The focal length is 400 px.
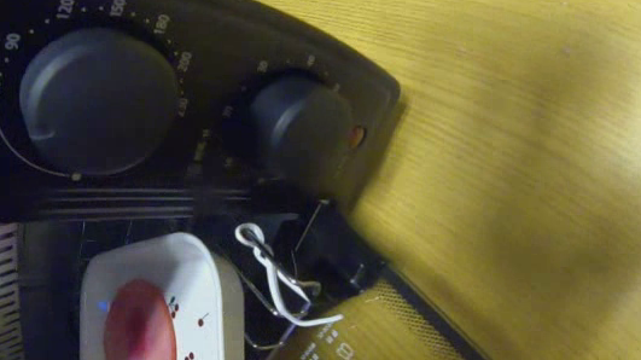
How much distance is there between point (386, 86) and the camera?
0.539ft

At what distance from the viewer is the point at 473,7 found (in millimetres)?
173

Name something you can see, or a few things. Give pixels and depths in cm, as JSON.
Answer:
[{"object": "open black toaster oven", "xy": [126, 92], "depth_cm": 7.4}]

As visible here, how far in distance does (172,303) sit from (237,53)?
0.13 meters

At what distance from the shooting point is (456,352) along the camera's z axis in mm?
168

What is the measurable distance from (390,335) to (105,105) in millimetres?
183

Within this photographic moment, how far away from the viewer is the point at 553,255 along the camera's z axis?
15.0 cm

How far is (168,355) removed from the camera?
0.507 feet

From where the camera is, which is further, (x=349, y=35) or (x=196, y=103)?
(x=349, y=35)

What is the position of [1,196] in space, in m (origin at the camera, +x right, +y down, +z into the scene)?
(-0.076, 0.001, 0.073)

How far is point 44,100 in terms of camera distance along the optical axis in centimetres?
6.3

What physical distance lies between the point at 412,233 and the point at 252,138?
0.11m

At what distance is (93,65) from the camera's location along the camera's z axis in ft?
0.22

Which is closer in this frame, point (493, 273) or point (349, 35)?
point (493, 273)

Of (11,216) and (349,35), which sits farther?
(349,35)

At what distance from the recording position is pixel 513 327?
15.6cm

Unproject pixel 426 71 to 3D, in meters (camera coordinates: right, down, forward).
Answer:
(0.056, -0.064, 0.192)

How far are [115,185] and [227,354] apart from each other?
0.08 meters
